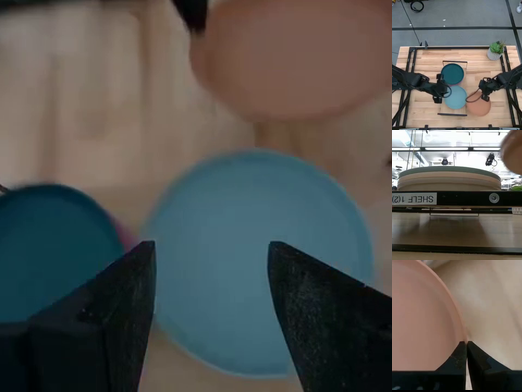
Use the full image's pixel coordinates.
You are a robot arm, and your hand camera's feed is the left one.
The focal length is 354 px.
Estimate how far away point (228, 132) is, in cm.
41.4
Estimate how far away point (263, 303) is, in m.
0.297
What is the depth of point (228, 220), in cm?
32.9
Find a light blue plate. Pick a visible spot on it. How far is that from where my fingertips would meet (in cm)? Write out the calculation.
Where the fingertips would meet: at (218, 261), depth ~ 11.0 cm
Light blue plate: at (258, 250), depth ~ 31.5 cm
Forward = object depth - fingertip depth = 31.5 - 11.0 = 20.5 cm
Right of the fingertips ~ 5.5 cm
Down from the fingertips ~ 2.7 cm
Straight-line distance = sqrt(forward**2 + right**2 + down**2) = sqrt(20.5**2 + 5.5**2 + 2.7**2) = 21.4 cm
